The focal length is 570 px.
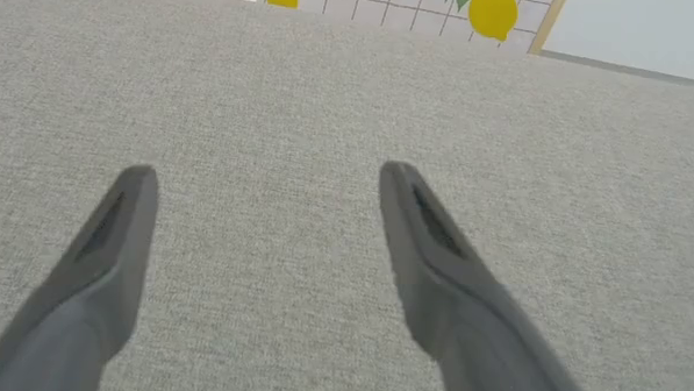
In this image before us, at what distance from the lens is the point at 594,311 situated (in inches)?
9.43

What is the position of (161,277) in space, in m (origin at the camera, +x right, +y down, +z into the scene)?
(-0.066, 0.029, 0.198)

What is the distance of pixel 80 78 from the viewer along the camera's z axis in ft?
0.88

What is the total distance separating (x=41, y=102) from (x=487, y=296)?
0.24m

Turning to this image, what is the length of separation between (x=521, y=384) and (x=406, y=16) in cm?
92.4

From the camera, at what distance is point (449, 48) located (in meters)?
0.42

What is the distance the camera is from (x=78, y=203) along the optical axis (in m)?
0.21

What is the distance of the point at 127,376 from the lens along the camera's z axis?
171 millimetres

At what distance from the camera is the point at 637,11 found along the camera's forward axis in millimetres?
1138

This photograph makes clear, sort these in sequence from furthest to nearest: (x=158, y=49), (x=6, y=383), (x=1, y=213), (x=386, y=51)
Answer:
(x=386, y=51) → (x=158, y=49) → (x=1, y=213) → (x=6, y=383)

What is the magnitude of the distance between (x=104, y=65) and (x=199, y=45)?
0.201ft

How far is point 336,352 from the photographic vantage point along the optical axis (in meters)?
0.20

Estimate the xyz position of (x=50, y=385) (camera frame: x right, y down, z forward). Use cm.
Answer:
(-3.6, 2.3, 6.5)

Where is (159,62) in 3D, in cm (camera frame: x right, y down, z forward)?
(-10.3, -7.4, 29.8)

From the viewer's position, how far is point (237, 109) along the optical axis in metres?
0.28

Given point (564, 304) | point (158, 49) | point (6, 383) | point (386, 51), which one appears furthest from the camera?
point (386, 51)

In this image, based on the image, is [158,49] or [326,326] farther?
[158,49]

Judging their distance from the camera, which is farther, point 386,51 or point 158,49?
point 386,51

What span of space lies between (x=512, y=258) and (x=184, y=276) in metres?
0.13

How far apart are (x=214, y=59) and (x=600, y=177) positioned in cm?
21.4

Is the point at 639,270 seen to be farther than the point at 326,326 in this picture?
Yes

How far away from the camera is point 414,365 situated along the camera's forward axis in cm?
20.1

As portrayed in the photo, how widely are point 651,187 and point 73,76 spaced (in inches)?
11.91
